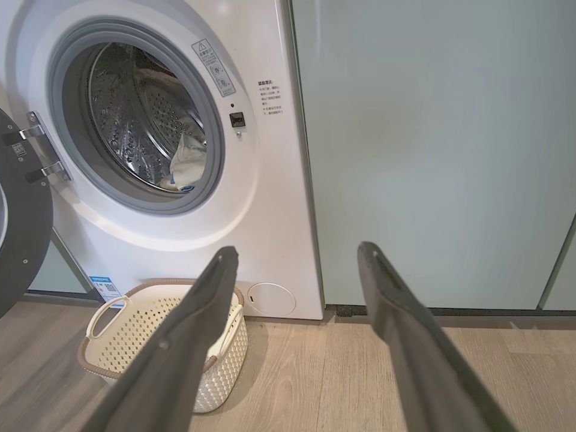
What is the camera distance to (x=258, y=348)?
665 millimetres

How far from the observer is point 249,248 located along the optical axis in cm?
59.3

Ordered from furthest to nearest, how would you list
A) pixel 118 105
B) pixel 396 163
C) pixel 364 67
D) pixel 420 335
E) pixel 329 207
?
1. pixel 118 105
2. pixel 329 207
3. pixel 396 163
4. pixel 364 67
5. pixel 420 335

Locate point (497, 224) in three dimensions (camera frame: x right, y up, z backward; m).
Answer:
(0.345, -0.015, -0.468)

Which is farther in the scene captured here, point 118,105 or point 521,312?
point 118,105

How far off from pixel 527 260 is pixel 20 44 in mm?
919

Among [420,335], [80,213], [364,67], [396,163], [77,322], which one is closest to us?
[420,335]

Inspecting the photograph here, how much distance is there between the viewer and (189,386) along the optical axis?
6.9 centimetres

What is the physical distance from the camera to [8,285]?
1.718 feet

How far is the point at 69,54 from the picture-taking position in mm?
465

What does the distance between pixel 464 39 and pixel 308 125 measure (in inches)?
8.78

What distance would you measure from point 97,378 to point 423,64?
2.915ft

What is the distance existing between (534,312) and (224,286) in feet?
2.343

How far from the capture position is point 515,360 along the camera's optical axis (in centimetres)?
55.2

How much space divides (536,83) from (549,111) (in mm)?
46

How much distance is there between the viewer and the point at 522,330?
0.608 metres

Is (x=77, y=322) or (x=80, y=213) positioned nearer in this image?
(x=80, y=213)

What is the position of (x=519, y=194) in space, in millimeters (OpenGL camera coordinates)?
(358, 33, -435)

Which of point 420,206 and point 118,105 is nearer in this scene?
point 420,206

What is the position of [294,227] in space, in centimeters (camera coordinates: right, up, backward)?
(1.1, -2.1, -54.5)

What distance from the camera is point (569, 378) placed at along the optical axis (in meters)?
0.503

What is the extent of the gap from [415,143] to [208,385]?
1.682 feet

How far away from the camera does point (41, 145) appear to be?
1.831ft
